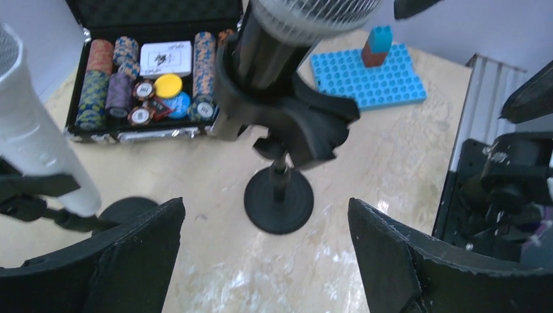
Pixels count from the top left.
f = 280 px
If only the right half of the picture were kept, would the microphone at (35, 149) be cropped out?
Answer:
Yes
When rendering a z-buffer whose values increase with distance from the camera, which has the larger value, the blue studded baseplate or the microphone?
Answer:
The blue studded baseplate
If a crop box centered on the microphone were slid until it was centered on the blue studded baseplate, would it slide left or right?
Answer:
Right
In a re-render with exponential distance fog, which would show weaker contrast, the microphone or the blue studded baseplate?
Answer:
The blue studded baseplate
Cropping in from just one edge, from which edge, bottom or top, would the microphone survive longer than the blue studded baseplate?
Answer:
Top
